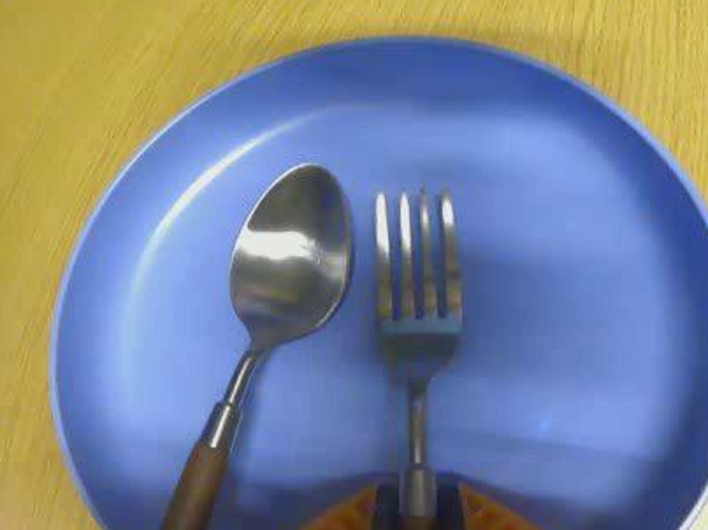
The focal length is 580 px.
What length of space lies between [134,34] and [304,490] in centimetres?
26.6

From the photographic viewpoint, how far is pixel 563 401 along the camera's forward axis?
148 millimetres

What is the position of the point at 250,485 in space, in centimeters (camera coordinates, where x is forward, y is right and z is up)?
(16.4, -3.4, -7.7)

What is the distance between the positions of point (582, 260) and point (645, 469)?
71mm

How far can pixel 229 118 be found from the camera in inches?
7.64

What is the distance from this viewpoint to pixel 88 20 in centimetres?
29.2

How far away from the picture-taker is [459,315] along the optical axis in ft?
0.53

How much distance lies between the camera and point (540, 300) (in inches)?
6.26

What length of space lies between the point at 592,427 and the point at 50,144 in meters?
0.28

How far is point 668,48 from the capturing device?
0.615 feet

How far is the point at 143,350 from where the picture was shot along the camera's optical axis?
7.34 inches

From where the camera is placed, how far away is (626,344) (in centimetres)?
14.6

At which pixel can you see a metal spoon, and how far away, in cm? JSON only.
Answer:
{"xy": [271, 320], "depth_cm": 17.6}

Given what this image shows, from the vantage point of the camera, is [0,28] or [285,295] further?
[0,28]

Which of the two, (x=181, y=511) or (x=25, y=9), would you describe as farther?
(x=25, y=9)

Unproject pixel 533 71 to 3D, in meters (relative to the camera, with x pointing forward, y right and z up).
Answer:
(0.160, 0.053, 0.068)

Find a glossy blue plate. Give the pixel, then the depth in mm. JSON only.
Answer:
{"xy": [589, 199], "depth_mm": 160}

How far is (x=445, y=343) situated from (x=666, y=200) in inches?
3.07

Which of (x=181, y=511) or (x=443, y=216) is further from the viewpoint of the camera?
(x=443, y=216)
